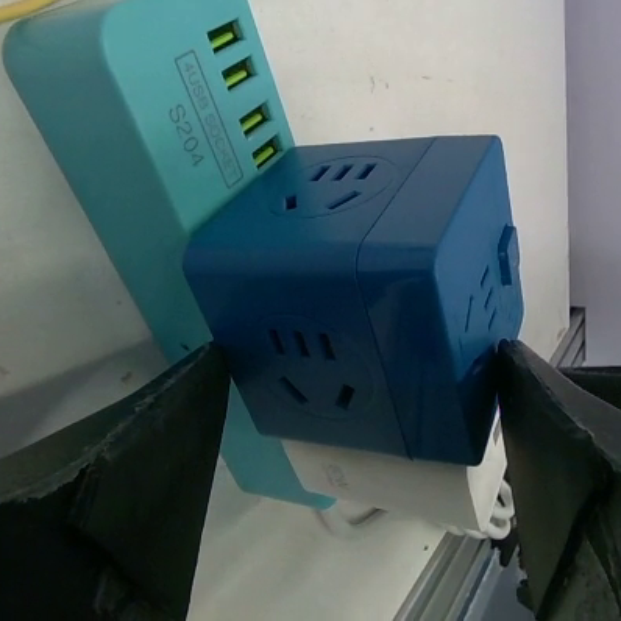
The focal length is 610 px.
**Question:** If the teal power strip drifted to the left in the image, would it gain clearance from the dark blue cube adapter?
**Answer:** yes

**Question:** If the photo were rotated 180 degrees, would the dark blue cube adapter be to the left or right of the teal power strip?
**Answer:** left

